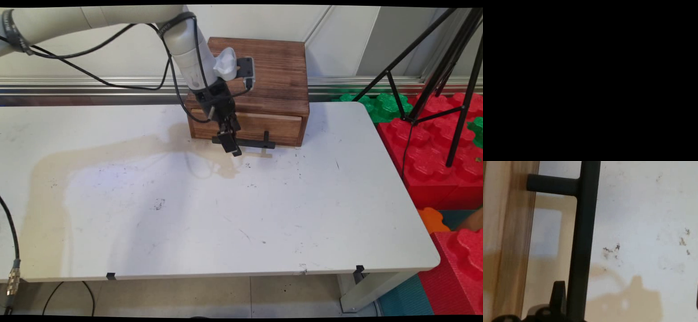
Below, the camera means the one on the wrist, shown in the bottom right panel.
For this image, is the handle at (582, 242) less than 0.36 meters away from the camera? Yes.
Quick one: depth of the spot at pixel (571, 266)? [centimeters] Roughly 22.6 centimeters.
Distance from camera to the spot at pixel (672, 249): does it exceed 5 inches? Yes.
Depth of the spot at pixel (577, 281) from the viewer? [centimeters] Roughly 22.4 centimeters.
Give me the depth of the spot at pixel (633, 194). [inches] Roughly 11.9 inches.
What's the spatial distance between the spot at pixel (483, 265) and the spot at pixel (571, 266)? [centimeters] Roughly 7.5 centimeters.
